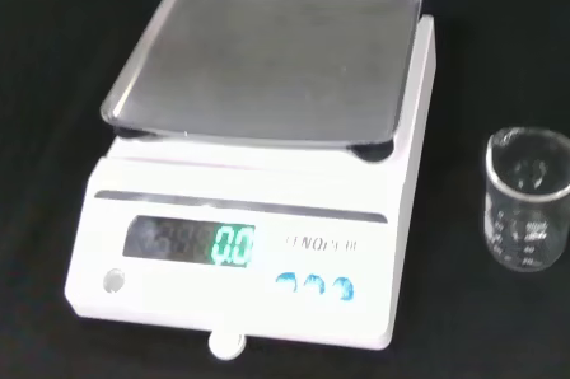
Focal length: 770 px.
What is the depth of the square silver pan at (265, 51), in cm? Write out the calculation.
True size ≈ 18.3 cm
Edge pixels: (132, 51), (408, 63)
Size in the image = √((408 - 132)² + (63 - 51)²) = 276 px
Depth = focal length · true size / size in the image = 770 · 18.3 / 276 = 51.1 cm
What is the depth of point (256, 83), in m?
0.492
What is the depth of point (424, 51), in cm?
53.4
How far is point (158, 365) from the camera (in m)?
0.442
